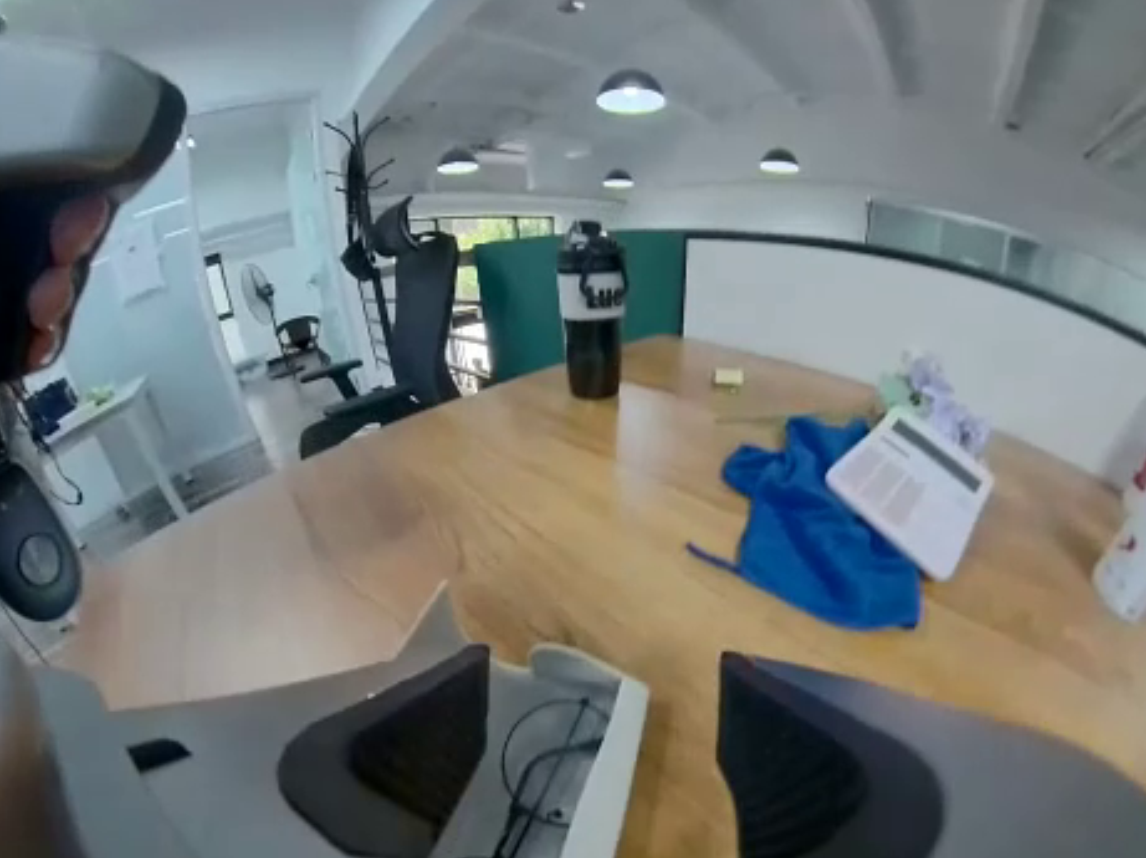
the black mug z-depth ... 39.9 cm
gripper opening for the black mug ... 7.5 cm
